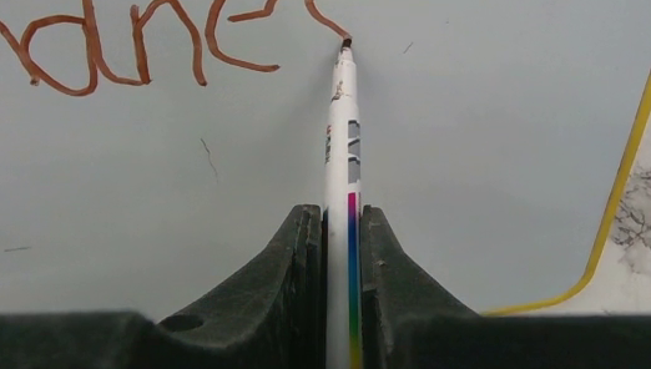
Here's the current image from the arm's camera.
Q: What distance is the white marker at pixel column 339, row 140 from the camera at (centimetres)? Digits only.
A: 15.6
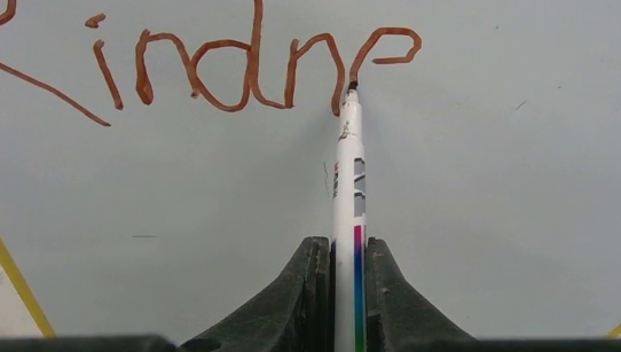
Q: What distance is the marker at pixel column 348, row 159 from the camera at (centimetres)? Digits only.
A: 16.2
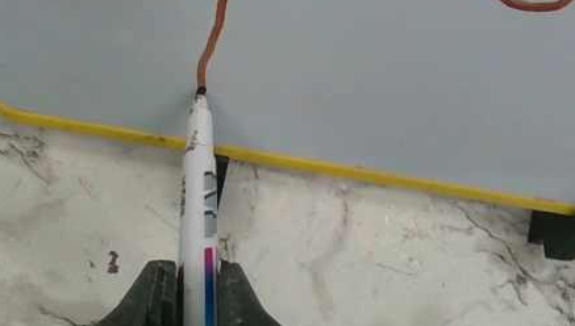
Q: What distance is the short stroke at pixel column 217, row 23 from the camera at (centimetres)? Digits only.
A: 17.5
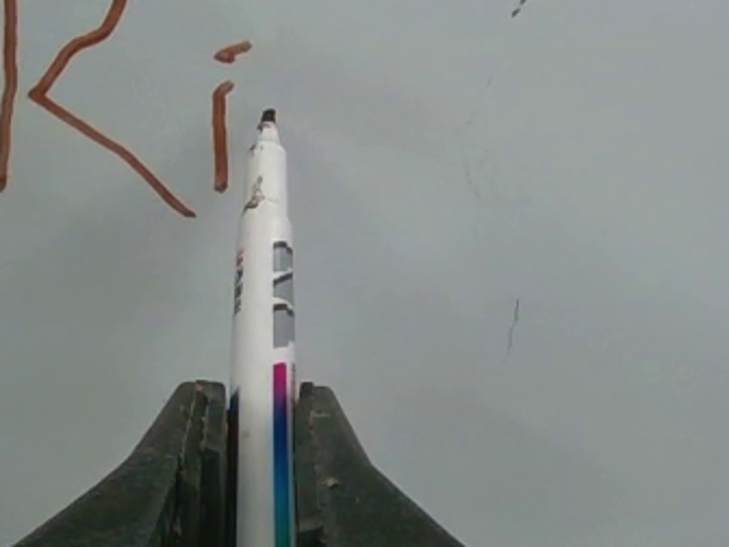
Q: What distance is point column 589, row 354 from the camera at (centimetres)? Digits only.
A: 26.3
